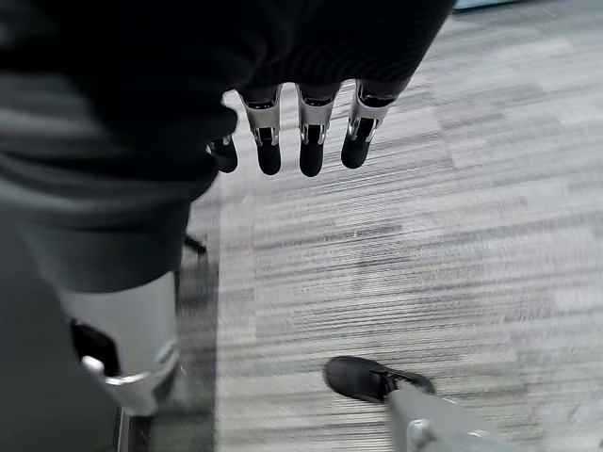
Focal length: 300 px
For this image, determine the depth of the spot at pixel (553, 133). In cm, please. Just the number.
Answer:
61.5
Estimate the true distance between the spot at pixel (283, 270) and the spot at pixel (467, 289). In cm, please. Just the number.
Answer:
36.3
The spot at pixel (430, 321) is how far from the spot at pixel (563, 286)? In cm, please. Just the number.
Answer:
23.3
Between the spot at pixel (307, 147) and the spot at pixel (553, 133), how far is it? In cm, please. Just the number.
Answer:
71.7
